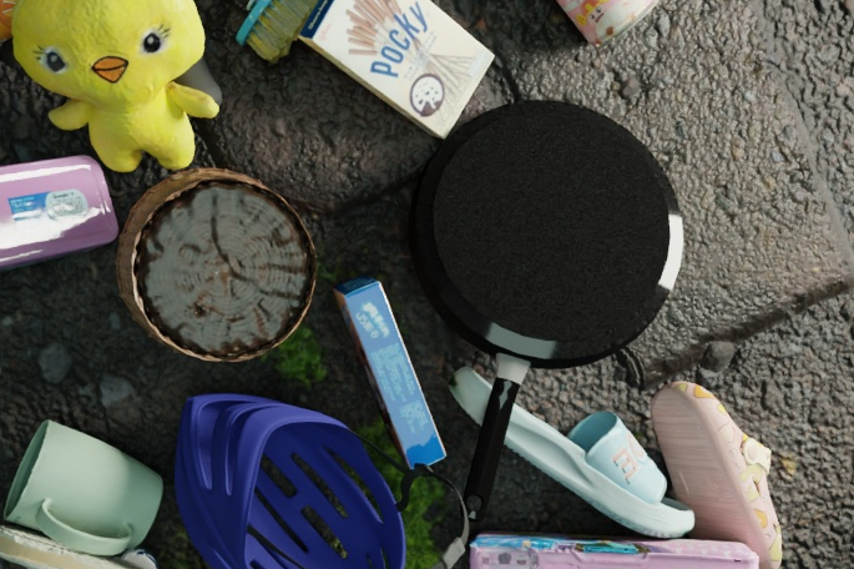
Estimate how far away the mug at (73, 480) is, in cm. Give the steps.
Edges: (19, 466), (152, 523)
Physical span across the line of sight ≈ 11.3 cm
Span in pixels = √((152 - 19)² + (523 - 466)²) = 145 px
Focal length ≈ 1140 px
Depth = focal length · physical span / span in pixels = 1140 · 11.3 / 145 = 88.8 cm
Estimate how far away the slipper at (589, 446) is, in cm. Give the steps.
Edges: (462, 367), (693, 527)
Physical span across the line of sight ≈ 23.6 cm
Span in pixels = √((693 - 462)² + (527 - 367)²) = 281 px
Depth = focal length · physical span / span in pixels = 1140 · 23.6 / 281 = 95.7 cm
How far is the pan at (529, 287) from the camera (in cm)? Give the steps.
Edges: (477, 116), (477, 521)
Physical span across the line of sight ≈ 32.3 cm
Span in pixels = 521 - 116 = 405 px
Depth = focal length · physical span / span in pixels = 1140 · 32.3 / 405 = 90.9 cm
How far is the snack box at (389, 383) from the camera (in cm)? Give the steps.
Edges: (354, 279), (428, 466)
Physical span across the line of sight ≈ 16.4 cm
Span in pixels = √((428 - 354)² + (466 - 279)²) = 201 px
Depth = focal length · physical span / span in pixels = 1140 · 16.4 / 201 = 93.0 cm
